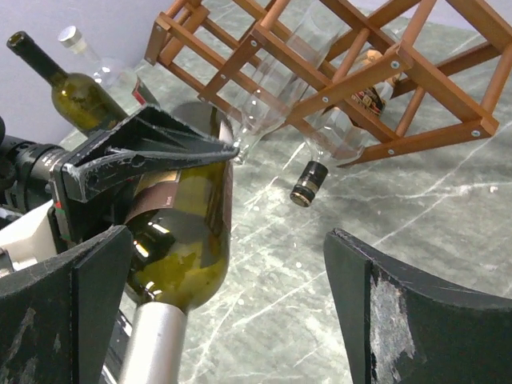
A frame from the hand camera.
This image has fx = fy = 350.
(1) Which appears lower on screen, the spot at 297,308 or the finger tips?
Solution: The spot at 297,308 is lower in the image.
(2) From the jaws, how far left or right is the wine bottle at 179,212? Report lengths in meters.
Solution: Looks like 0.03 m to the left.
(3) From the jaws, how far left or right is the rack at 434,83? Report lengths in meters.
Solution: Looks like 0.18 m to the right.
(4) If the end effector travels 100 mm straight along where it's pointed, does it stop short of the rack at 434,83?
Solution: Yes.
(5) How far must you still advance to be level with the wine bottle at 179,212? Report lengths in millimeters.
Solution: The wine bottle at 179,212 is 46 mm ahead.
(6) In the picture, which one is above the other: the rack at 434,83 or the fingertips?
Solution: The rack at 434,83 appears above the fingertips in the picture.
